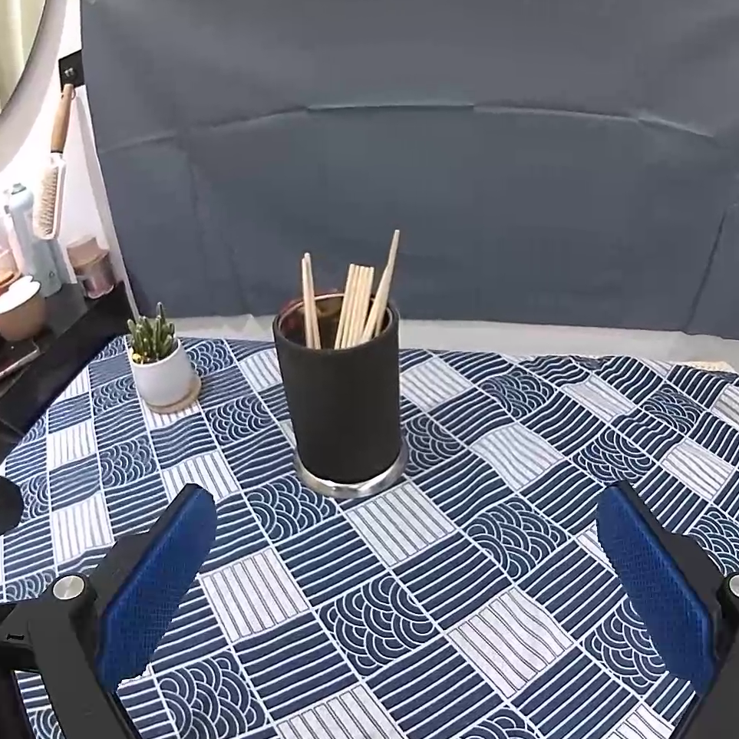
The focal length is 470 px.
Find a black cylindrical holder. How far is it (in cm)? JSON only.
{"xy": [344, 397], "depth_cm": 37.9}
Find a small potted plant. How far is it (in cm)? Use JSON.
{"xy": [164, 380], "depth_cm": 51.8}
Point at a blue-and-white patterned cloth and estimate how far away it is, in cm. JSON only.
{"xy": [361, 664], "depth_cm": 29.7}
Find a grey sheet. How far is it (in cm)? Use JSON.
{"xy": [595, 110], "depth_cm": 49.2}
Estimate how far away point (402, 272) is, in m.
0.66
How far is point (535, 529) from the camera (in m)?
0.40
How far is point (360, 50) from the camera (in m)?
0.49
